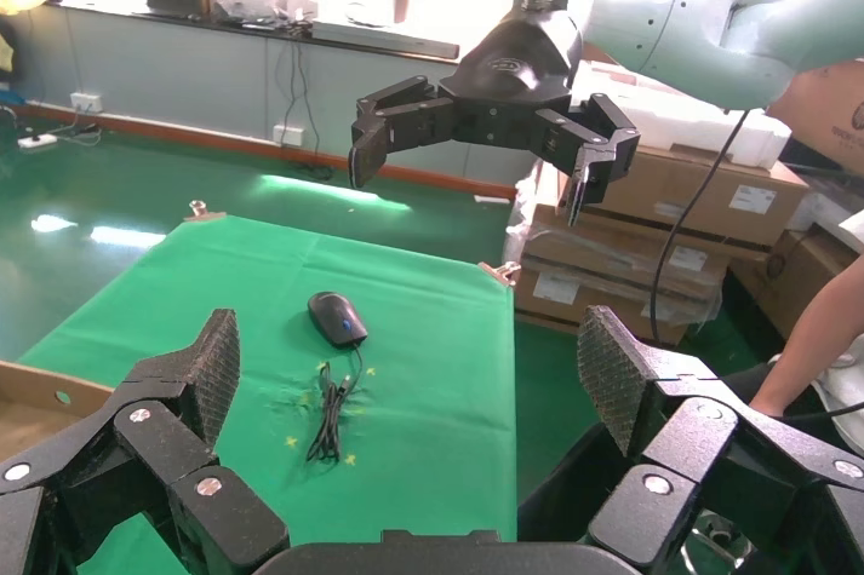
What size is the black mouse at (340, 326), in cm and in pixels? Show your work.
True size ≈ 9.6 cm
Edges: (320, 293), (354, 349)
Size in the image = √((354 − 320)² + (349 − 293)²) = 66 px
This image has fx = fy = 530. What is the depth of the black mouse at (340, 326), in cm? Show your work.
Depth = focal length × true size ÷ size in the image = 530 × 9.6 ÷ 66 = 77.1 cm
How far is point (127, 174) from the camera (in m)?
2.824
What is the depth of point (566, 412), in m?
1.678
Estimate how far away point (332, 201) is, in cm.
276.6
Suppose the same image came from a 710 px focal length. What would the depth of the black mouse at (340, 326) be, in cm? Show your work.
Depth = focal length × true size ÷ size in the image = 710 × 9.6 ÷ 66 = 103.3 cm
